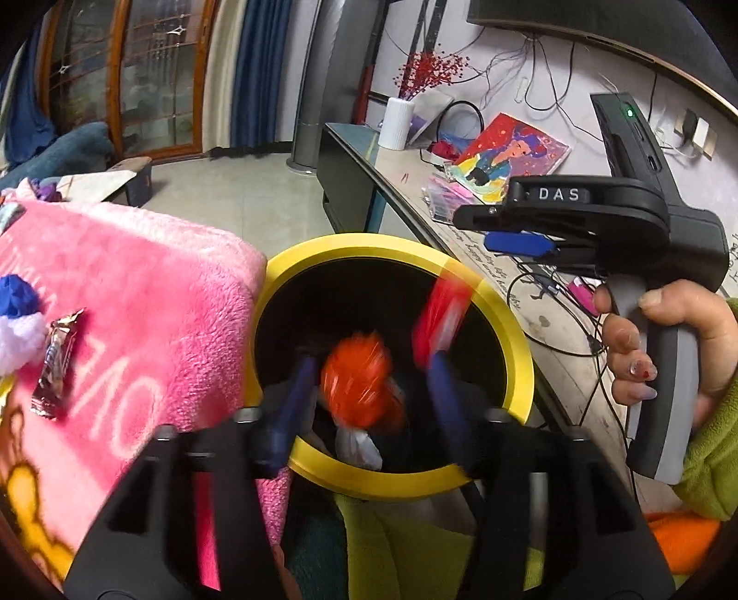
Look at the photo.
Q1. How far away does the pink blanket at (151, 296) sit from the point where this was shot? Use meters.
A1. 0.143 m

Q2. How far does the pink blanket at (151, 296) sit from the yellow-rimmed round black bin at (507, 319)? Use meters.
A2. 0.314 m

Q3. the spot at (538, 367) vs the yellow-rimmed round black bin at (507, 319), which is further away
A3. the spot at (538, 367)

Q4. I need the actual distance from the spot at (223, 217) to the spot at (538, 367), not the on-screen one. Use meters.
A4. 1.355 m

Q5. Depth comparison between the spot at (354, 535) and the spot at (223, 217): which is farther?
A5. the spot at (223, 217)

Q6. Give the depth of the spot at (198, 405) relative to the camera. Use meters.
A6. 0.116 m

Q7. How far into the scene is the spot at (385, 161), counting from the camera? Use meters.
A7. 0.818 m

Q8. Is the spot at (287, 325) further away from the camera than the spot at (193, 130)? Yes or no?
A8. no

